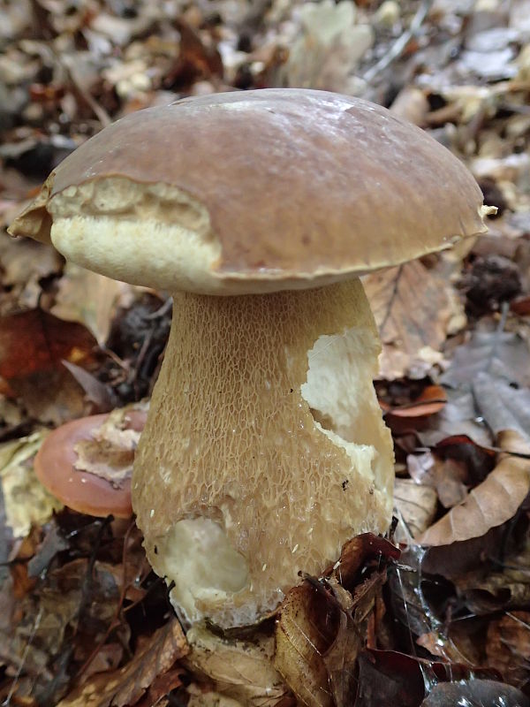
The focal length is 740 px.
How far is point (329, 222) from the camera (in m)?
0.166
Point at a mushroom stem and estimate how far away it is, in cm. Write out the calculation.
Location: (262, 445)
Endpoints: (212, 618), (307, 292)
Size in the image = sqrt((307 - 212)^2 + (618 - 292)^2) = 340 px
True size ≈ 10.3 cm
Depth = focal length * true size / size in the image = 740 * 10.3 / 340 = 22.4 cm
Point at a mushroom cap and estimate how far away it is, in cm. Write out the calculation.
Location: (254, 194)
Endpoints: (14, 223), (477, 187)
Size in the image = sqrt((477 - 14)^2 + (223 - 187)^2) = 464 px
True size ≈ 11.0 cm
Depth = focal length * true size / size in the image = 740 * 11.0 / 464 = 17.5 cm
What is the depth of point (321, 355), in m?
0.232
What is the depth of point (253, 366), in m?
0.217
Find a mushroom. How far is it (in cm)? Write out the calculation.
Location: (258, 319)
Endpoints: (249, 619), (267, 89)
Size in the image = sqrt((267 - 249)^2 + (619 - 89)^2) = 530 px
True size ≈ 15.2 cm
Depth = focal length * true size / size in the image = 740 * 15.2 / 530 = 21.2 cm
